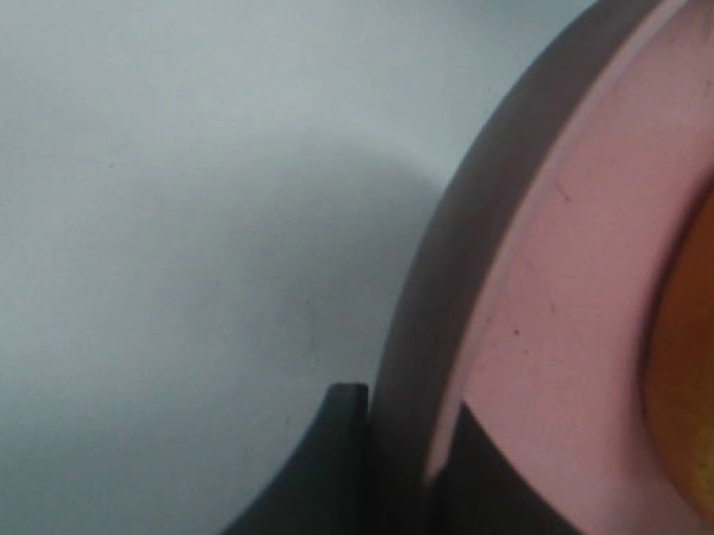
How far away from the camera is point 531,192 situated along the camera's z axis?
9.0 cm

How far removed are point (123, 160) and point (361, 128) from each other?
9.9 cm

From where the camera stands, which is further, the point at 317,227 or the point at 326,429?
the point at 317,227

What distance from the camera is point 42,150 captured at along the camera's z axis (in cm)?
21.3

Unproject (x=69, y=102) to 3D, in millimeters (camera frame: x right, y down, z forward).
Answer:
(-87, -50, 216)

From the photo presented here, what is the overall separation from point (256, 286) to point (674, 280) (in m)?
0.15

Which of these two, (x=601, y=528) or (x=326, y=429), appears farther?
(x=601, y=528)

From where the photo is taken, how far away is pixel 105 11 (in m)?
0.22

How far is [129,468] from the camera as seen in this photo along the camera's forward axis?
0.25 m

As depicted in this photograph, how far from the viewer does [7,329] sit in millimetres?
215

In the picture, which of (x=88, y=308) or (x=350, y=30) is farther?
(x=350, y=30)

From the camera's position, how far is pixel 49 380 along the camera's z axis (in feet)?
0.74

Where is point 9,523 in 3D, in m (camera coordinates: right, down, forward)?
(-0.107, 0.079, 0.224)

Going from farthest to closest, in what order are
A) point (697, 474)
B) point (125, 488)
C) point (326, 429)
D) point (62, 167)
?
point (125, 488) > point (62, 167) > point (697, 474) > point (326, 429)

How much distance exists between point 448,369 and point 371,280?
0.21 metres

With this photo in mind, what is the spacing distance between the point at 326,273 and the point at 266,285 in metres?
0.03

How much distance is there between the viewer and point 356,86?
28.1 centimetres

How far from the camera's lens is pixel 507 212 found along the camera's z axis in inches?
3.57

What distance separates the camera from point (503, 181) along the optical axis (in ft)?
0.31

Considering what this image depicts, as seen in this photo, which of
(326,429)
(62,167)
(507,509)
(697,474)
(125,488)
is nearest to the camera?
(507,509)

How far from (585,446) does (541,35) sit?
0.25 meters

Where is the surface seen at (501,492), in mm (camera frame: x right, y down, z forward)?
(17, 26, 82)

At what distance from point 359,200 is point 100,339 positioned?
0.11 meters
